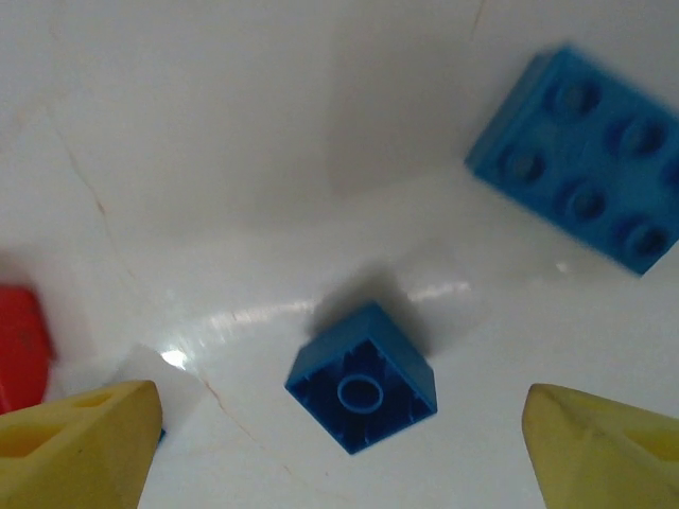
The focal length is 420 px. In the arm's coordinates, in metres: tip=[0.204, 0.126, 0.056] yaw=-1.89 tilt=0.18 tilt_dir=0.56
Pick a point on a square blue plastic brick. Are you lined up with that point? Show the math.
Square blue plastic brick: at (364, 382)
Spot straight below the gripper: (355, 346)
Gap right in the image ≈ 0.003 m
Gap up in the image ≈ -0.015 m
Image right, in the arm's axes = (cos(yaw), sin(yaw)) = (cos(-1.89), sin(-1.89)) = (-0.314, -0.949)
Image up, in the arm's axes = (-sin(yaw), cos(yaw)) = (0.949, -0.314)
Move = gap right × image right + gap up × image up = 0.003 × (-0.314, -0.949) + (-0.015) × (0.949, -0.314) = (-0.015, 0.002) m
New position = tip + move = (0.204, 0.126) + (-0.015, 0.002) = (0.189, 0.128) m
Length of the move = √((-0.015)² + 0.002²) = 0.015 m
Lined up (within 0.02 m)? 0.015 < 0.02, so yes
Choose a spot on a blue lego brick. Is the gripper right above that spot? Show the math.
Blue lego brick: at (576, 145)
Spot straight below the gripper: (355, 346)
Gap right in the image ≈ 0.047 m
Gap up in the image ≈ 0.056 m
Image right, in the arm's axes = (cos(yaw), sin(yaw)) = (cos(-1.89), sin(-1.89)) = (-0.314, -0.949)
Image up, in the arm's axes = (-sin(yaw), cos(yaw)) = (0.949, -0.314)
Move = gap right × image right + gap up × image up = 0.047 × (-0.314, -0.949) + 0.056 × (0.949, -0.314) = (0.038, -0.062) m
New position = tip + move = (0.204, 0.126) + (0.038, -0.062) = (0.242, 0.064) m
Length of the move = √(0.038² + (-0.062)²) = 0.073 m
Lined up (within 0.02 m)? 0.073 ≥ 0.02, so no
